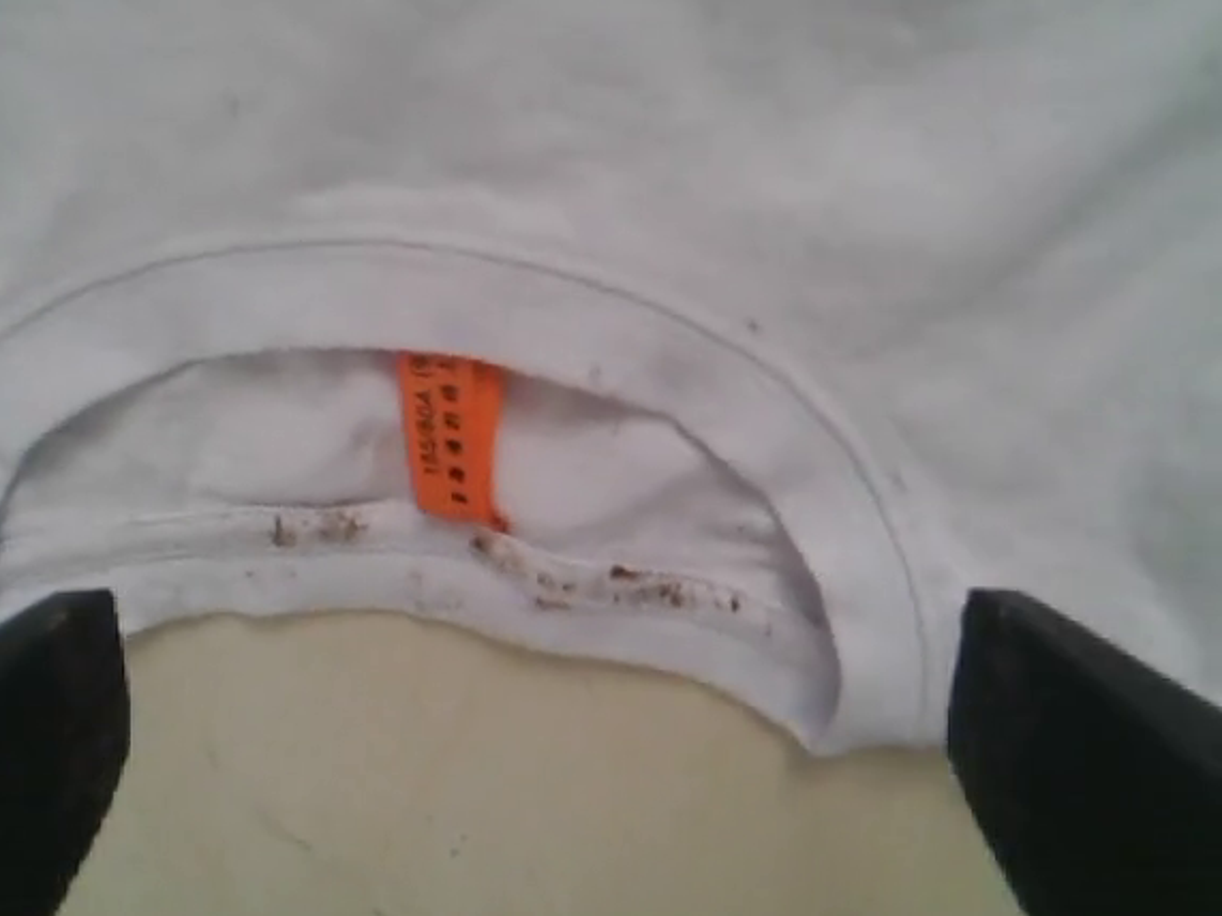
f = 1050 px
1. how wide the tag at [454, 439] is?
1.6 cm
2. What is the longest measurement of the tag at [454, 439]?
3.0 cm
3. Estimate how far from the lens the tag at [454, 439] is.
18.6 cm
